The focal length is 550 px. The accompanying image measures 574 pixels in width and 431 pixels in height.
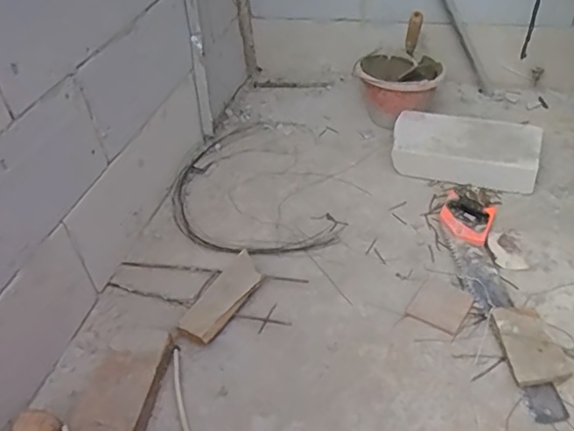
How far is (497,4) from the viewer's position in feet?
4.691

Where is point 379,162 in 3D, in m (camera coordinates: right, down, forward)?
(0.232, -0.133, 1.366)

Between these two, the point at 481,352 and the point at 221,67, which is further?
the point at 221,67

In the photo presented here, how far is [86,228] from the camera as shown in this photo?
1.055m

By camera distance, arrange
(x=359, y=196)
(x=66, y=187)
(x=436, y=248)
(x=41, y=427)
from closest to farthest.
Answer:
(x=41, y=427) < (x=66, y=187) < (x=436, y=248) < (x=359, y=196)

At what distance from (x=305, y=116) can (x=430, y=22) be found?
0.431m

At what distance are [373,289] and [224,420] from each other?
0.370 m

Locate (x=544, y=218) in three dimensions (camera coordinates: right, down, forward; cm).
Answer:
(56.1, 0.7, 115.9)

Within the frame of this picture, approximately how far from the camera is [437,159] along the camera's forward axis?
128.3cm

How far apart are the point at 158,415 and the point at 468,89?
1221mm

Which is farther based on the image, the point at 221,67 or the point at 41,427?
the point at 221,67

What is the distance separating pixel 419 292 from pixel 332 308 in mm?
175

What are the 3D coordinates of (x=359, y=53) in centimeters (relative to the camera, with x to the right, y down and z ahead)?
(21.4, -47.8, 161.3)

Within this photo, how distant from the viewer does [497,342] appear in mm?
924

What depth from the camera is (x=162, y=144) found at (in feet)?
4.141

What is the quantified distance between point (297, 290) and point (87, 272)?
1.316 ft

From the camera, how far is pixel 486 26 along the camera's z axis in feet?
4.812

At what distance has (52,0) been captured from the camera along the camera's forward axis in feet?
2.924

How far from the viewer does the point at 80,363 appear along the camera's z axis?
3.274ft

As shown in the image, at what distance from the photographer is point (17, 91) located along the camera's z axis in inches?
33.56

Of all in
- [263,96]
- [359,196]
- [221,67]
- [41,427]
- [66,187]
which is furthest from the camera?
[263,96]

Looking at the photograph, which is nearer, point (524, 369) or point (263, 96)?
point (524, 369)

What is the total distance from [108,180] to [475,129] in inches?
32.21
